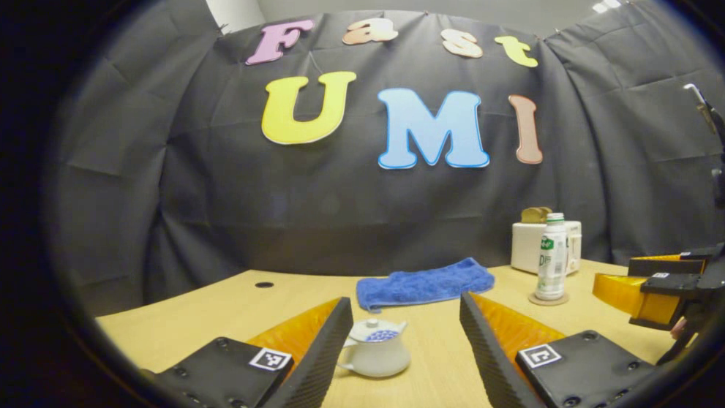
Query: Less than 30 inches from the camera: is that where the bottle at (x=551, y=257) is?
Result: Yes.
Query: Less than 10 inches from the camera: is that where point (x=397, y=235) is?
Result: No.
Query: Less than 17 inches from the camera: is that where the small white teapot at (x=378, y=360) is?
Result: Yes.
